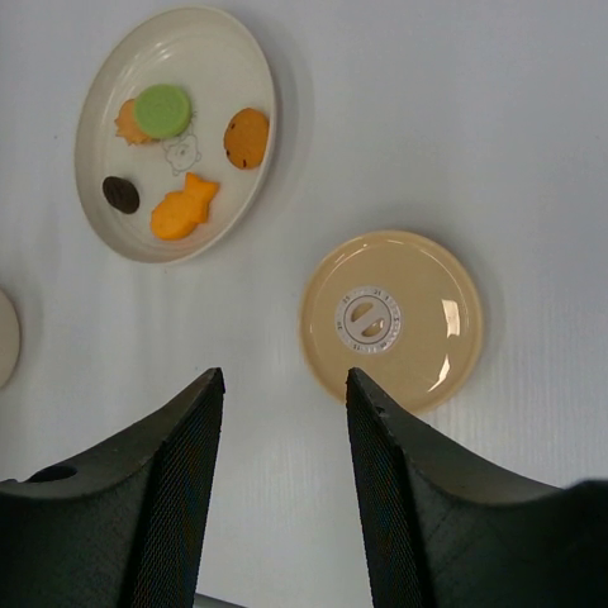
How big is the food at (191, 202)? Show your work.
True span ≈ 6.0 cm
Endpoints: (156, 236), (212, 183)
Span in pixels = sqrt((212 - 156)^2 + (236 - 183)^2) = 77 px
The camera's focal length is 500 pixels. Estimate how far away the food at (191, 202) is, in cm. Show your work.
Depth = focal length * true span / span in pixels = 500 * 6.0 / 77 = 39.0 cm
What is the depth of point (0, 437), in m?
0.500
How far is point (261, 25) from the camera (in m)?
0.367
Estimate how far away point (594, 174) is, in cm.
26.5
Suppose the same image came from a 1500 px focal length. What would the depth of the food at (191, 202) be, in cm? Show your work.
Depth = focal length * true span / span in pixels = 1500 * 6.0 / 77 = 116.9 cm
